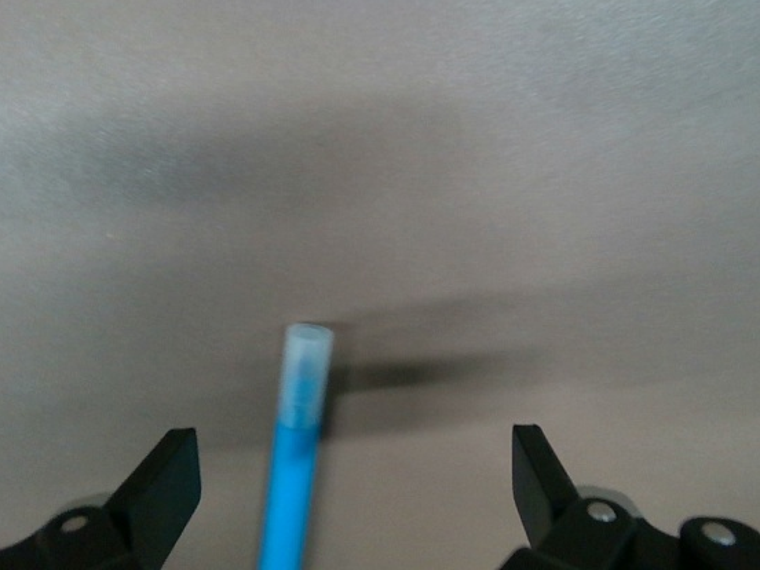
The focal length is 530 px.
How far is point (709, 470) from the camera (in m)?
0.20
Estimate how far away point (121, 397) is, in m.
0.20
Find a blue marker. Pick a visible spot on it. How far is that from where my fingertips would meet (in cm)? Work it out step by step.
Where the fingertips would meet: at (356, 435), depth ≈ 16.4 cm
Blue marker: at (307, 343), depth ≈ 18.8 cm
Ahead = object depth - fingertip depth = 18.8 - 16.4 = 2.4 cm
Right of the fingertips ≈ -1.9 cm
Down from the fingertips ≈ -2.4 cm
Distance = √(ahead² + right² + down²) = √(2.4² + (-1.9)² + (-2.4)²) = 3.9 cm
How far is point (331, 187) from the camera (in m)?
0.18
